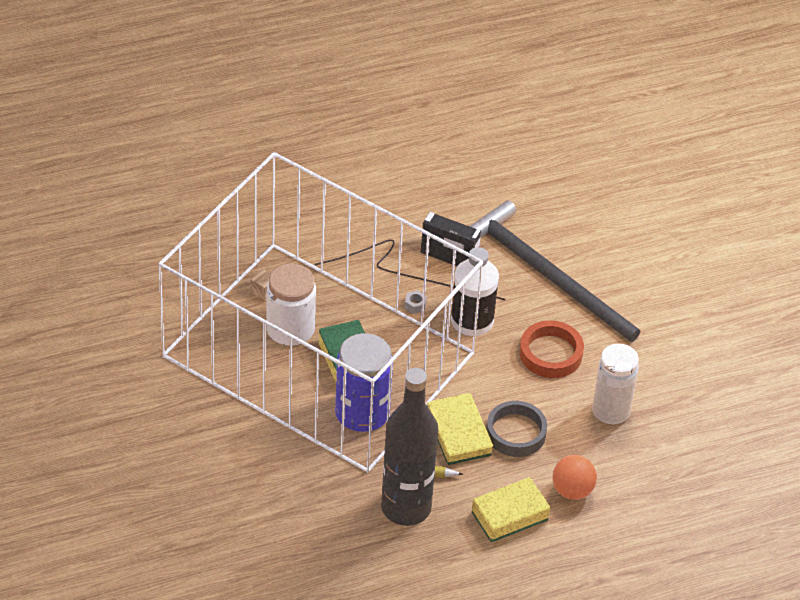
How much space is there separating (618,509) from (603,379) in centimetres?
19.9

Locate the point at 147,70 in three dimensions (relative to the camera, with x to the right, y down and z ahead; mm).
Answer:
(-438, -398, 4403)

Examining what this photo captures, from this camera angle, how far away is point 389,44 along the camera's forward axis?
4.47m

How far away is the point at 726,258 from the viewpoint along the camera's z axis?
4.16 metres

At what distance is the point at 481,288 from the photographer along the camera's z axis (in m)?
3.95

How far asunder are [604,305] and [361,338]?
0.45m

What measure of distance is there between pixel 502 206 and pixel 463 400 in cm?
42.2

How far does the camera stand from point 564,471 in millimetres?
3778

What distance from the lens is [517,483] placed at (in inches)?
149.30

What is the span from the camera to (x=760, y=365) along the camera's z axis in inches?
157.98

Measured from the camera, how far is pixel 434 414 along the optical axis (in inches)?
152.97

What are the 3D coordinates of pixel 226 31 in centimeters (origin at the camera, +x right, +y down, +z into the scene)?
(-30.6, -47.4, 447.8)

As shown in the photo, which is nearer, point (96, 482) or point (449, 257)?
point (96, 482)

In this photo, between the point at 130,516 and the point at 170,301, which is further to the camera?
the point at 170,301

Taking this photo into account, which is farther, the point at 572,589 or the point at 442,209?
the point at 442,209

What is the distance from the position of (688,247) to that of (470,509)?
664 millimetres

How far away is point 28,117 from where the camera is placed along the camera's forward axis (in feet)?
14.15
